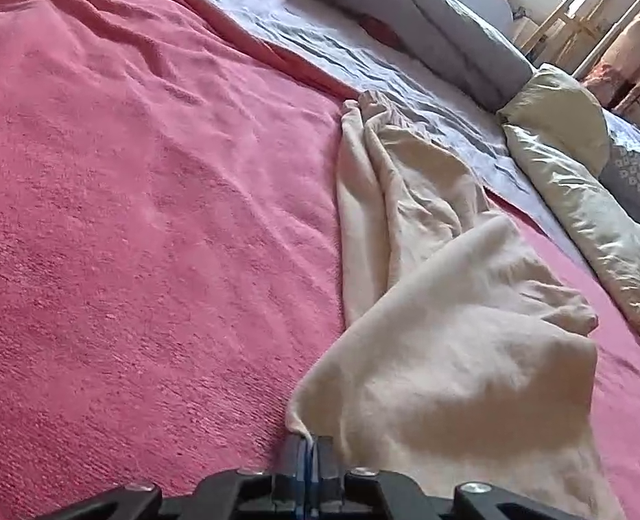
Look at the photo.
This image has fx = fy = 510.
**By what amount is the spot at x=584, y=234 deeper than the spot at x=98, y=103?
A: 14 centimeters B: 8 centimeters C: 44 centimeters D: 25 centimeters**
C

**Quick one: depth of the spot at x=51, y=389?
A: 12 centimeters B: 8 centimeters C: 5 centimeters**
A

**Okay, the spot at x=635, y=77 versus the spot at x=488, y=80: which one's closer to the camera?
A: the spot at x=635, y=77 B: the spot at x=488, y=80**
B

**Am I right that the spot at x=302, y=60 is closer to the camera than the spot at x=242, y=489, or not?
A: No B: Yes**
A

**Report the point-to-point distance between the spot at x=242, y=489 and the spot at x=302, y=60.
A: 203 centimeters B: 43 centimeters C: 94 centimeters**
B

